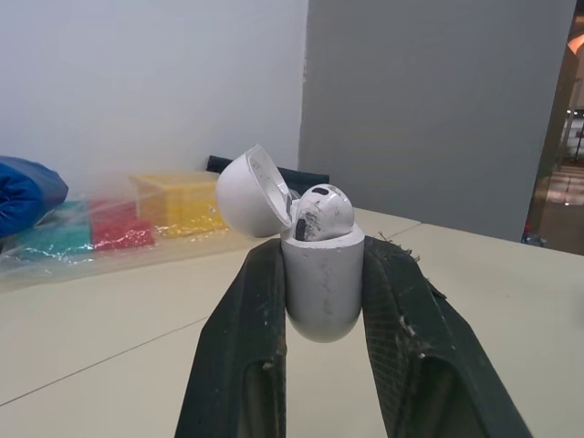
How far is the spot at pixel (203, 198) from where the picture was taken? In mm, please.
548 mm
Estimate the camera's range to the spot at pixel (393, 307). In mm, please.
66 mm
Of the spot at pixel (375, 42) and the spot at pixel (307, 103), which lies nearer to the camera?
the spot at pixel (375, 42)
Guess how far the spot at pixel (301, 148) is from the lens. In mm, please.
1014 mm
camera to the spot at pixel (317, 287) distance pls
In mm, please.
81 mm
